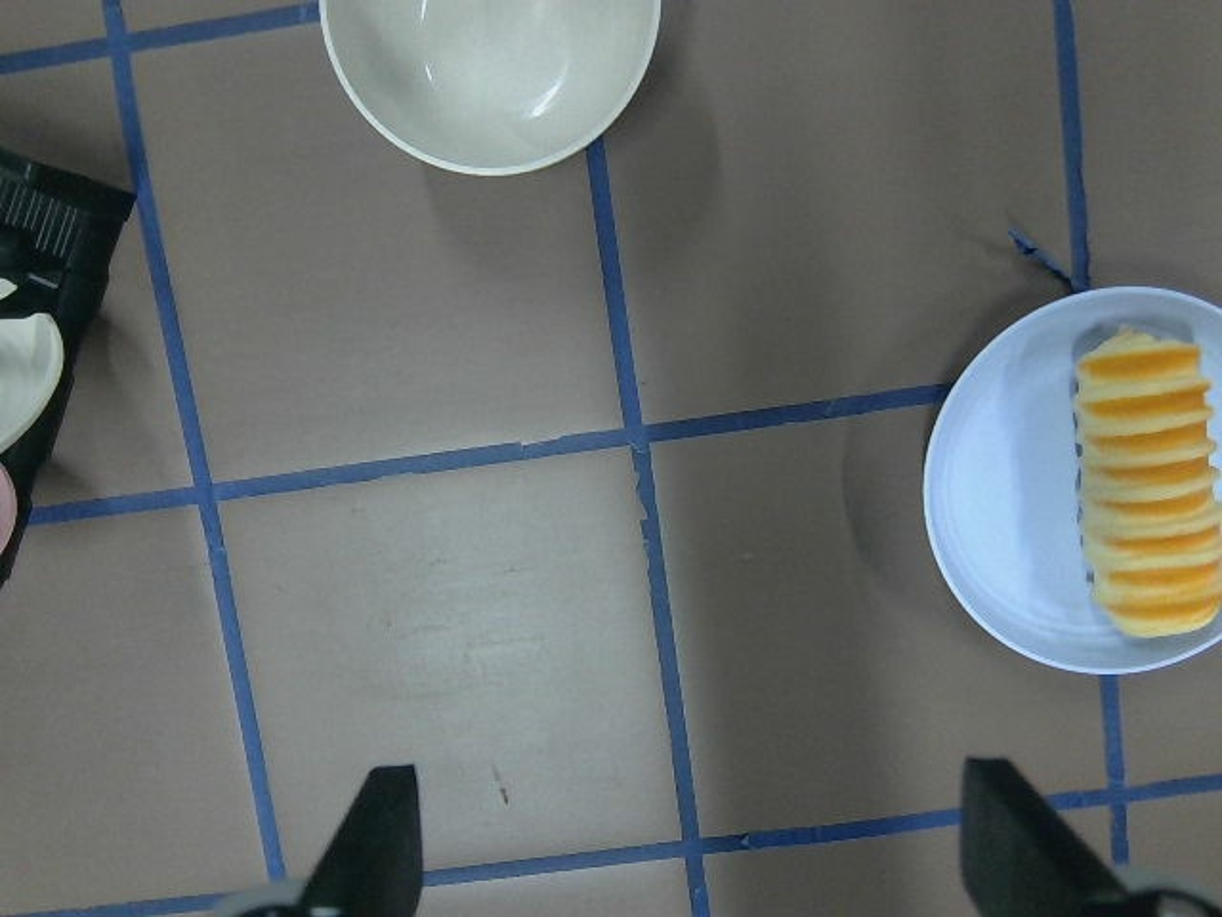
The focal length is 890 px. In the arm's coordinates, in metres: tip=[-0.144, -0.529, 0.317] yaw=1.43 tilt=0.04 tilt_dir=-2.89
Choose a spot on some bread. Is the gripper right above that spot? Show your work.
Bread: at (1152, 514)
Going straight down, the gripper lands at: (652, 520)
Gap right in the image ≈ 0.244 m
Gap up in the image ≈ 0.004 m
Image right, in the arm's axes = (cos(yaw), sin(yaw)) = (cos(1.43), sin(1.43)) = (0.140, 0.990)
Image up, in the arm's axes = (-sin(yaw), cos(yaw)) = (-0.990, 0.140)
Move = gap right · image right + gap up · image up = 0.244 · (0.140, 0.990) + 0.004 · (-0.990, 0.140) = (0.030, 0.242) m
Target = tip + move = (-0.144, -0.529) + (0.030, 0.242) = (-0.114, -0.287) m
Distance to move = √(0.030² + 0.242²) = 0.244 m
Lined up (within 0.02 m)? 0.244 ≥ 0.02, so no
